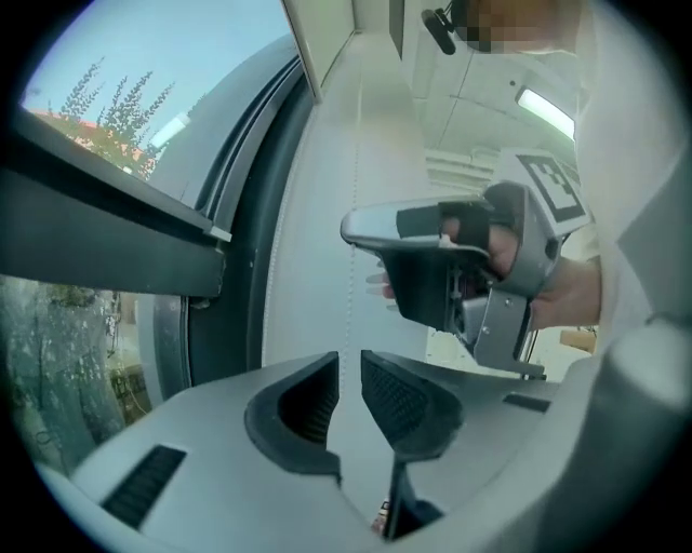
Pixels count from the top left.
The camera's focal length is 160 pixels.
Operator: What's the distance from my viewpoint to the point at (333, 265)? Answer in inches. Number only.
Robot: 8.4
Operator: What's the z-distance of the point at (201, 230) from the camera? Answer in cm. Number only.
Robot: 14.6
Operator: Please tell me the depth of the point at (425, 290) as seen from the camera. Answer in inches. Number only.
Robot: 5.1
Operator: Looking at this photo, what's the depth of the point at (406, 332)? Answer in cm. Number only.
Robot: 19.6
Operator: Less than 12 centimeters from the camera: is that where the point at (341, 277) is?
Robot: nope
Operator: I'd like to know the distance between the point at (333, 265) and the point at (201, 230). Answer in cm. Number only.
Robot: 16.6
